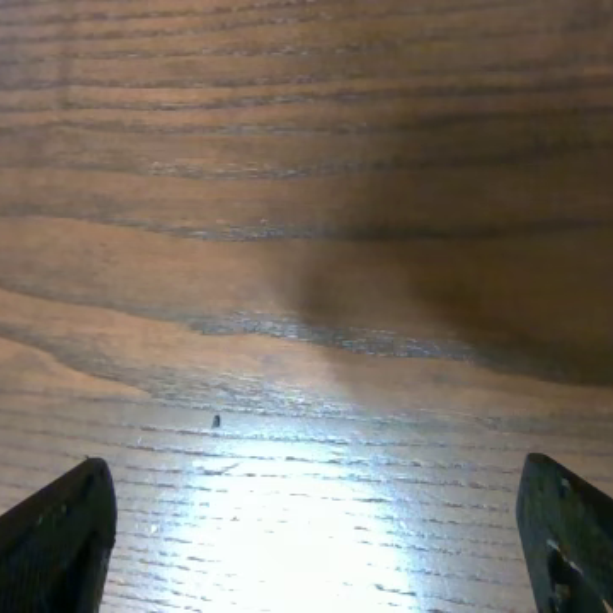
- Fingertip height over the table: 54 millimetres
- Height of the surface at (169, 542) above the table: 0 millimetres
